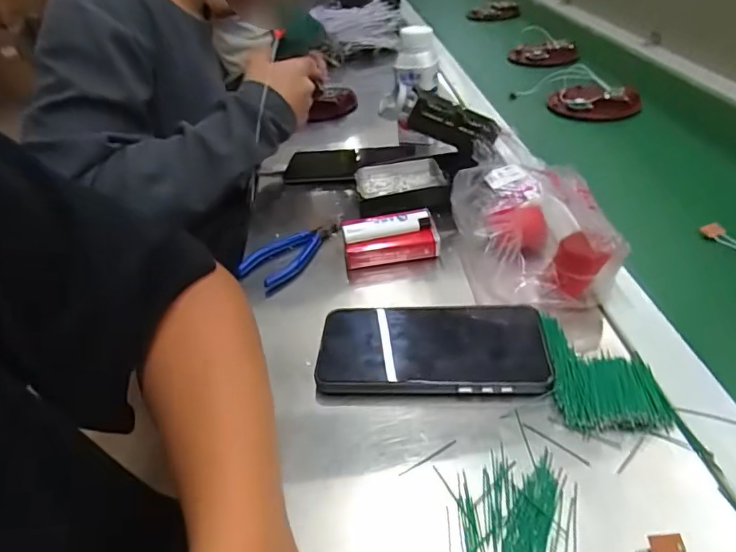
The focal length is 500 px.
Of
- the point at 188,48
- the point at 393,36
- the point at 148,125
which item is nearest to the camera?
the point at 148,125

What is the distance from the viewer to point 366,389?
345mm

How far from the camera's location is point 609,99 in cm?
66.5

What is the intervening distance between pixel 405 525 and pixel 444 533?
2.2 cm

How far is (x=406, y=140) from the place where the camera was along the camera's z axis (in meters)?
0.67

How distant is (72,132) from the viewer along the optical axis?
18.76 inches

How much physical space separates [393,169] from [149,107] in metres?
0.27

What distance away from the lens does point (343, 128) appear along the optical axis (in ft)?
2.53

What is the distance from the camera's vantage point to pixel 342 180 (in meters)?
0.60

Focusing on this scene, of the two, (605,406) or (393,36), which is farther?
(393,36)

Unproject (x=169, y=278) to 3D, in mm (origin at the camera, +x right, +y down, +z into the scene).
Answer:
(-132, 2, 330)

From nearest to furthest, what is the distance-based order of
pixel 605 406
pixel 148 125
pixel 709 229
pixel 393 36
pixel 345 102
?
pixel 605 406, pixel 709 229, pixel 148 125, pixel 345 102, pixel 393 36

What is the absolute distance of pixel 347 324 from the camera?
0.40m

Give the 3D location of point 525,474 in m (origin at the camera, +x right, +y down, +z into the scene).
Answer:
(0.092, 0.116, 0.291)

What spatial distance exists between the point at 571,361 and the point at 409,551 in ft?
0.55

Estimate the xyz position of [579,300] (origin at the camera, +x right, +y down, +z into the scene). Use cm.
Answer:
(16.7, 1.9, 39.3)

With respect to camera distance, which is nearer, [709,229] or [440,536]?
[440,536]

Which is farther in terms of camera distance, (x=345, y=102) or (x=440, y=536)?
(x=345, y=102)

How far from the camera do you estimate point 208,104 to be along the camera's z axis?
0.56 m

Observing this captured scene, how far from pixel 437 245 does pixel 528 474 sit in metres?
0.23

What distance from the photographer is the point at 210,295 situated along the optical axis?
354mm

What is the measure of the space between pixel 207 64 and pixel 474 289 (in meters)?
0.42

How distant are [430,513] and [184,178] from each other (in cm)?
39.6
